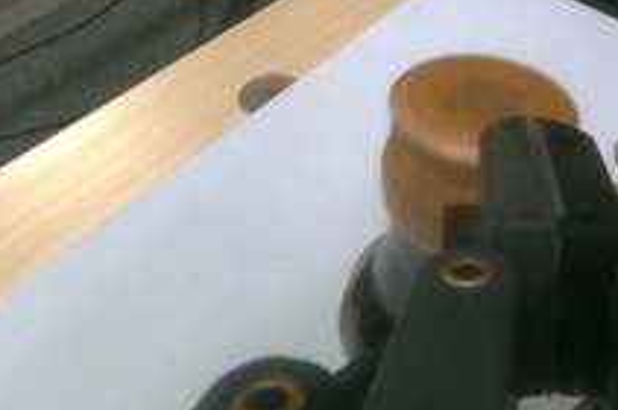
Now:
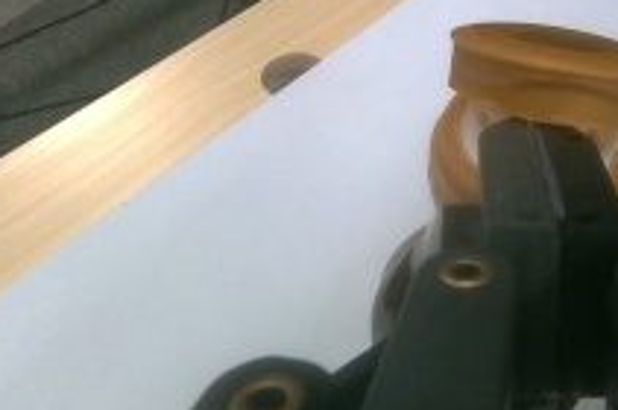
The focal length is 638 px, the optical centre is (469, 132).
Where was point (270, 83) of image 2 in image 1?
[247, 103]
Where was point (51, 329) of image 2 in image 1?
[34, 342]
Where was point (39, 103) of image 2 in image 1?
[12, 131]
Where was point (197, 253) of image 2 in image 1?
[177, 266]
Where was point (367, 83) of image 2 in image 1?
[341, 101]
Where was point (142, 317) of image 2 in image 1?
[123, 329]
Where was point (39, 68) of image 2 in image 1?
[12, 95]
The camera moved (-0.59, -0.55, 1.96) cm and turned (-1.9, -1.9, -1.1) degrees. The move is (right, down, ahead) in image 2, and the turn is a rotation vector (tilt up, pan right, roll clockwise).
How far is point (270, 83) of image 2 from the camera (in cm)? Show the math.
In image 1: (247, 103)
Lens distortion: small
Corrected for the turn = (247, 103) rotated by (1.9, 1.9, 1.1) degrees = (271, 78)
Parallax in y = 78 − 83 = -5 px, too small to triangulate
Estimated depth ≈ 47.1 cm
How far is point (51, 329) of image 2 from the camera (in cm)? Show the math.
In image 1: (34, 342)
Lens distortion: small
Corrected for the turn = (34, 342) rotated by (1.9, 1.9, 1.1) degrees = (65, 307)
Parallax in y = 307 − 329 = -22 px
Pixels from centre = 307 − 132 = 175 px
Depth = (focal length × move down − pixels from centre × move ahead) / parallax = (638 × (-0.55) − 175 × 1.96) / (-22) = (-350.9 − 343) / (-22) = -693.9 / (-22) = 31.5 cm
